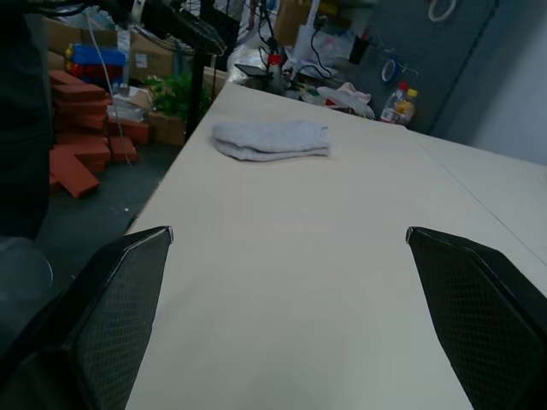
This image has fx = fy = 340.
> In this photo, does the spot at 467,336 lie less than 4 centimetres from the point the shot was taken from? Answer in JSON.
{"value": false}
> Which has the lower depth value, the spot at 477,392 or the spot at 220,150? Answer in JSON.
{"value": "spot at 477,392"}
> Okay, how far behind the spot at 490,319 does the spot at 502,231 sit (cm)? Answer in JSON.
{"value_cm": 30.1}
> Work out how far the spot at 146,219 is from the camera's viewpoint. Report lengths in cm. Answer in JSON.
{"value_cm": 23.9}
